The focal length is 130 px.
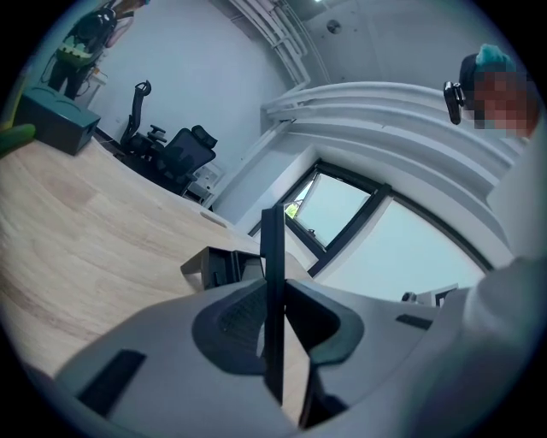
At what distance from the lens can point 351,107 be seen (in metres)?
0.784

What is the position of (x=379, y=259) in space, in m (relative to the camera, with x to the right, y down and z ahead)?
(0.835, 0.334, 0.837)

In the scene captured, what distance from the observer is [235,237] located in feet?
1.555

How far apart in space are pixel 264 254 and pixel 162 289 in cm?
16.9

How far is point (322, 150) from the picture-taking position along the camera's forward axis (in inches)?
53.20

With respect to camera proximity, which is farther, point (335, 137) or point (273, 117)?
point (273, 117)

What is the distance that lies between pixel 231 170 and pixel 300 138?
107.3 cm

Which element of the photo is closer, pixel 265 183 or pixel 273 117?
pixel 265 183

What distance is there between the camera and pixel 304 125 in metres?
1.498

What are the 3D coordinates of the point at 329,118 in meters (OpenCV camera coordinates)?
(0.548, -0.985, 1.036)

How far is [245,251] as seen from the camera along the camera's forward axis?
0.447 meters

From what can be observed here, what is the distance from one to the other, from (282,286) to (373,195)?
126.8 centimetres

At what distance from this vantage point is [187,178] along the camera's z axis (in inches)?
33.79

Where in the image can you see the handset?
(272, 281)

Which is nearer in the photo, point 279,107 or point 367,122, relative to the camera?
point 367,122

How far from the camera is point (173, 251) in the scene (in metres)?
0.203

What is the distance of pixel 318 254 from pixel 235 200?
49.85 inches

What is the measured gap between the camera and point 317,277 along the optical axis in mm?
1036
